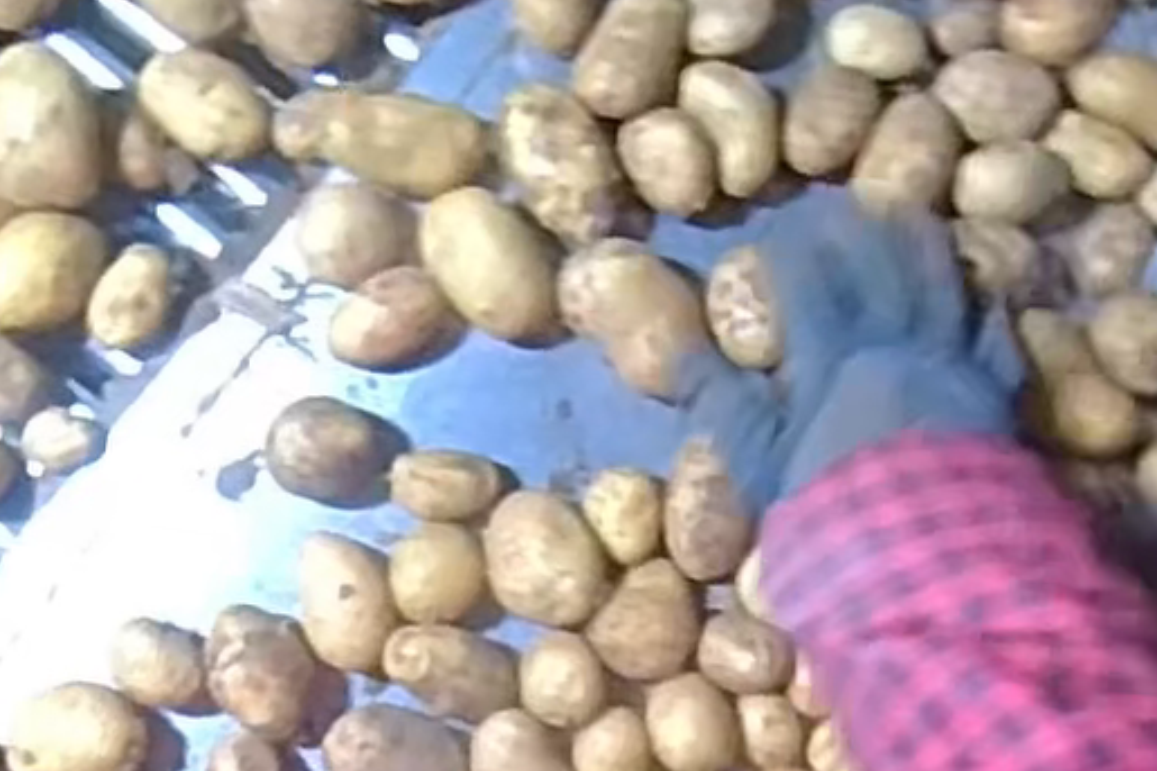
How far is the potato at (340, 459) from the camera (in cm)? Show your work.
Opposite edges: (267, 433), (389, 474)
Actual span ~ 5.4 cm
Span in pixels = sqrt((389 - 267)**2 + (474 - 433)**2) = 129 px
Focal length ~ 1480 px
Distance = focal length * actual span / span in pixels = 1480 * 5.4 / 129 = 62.0 cm
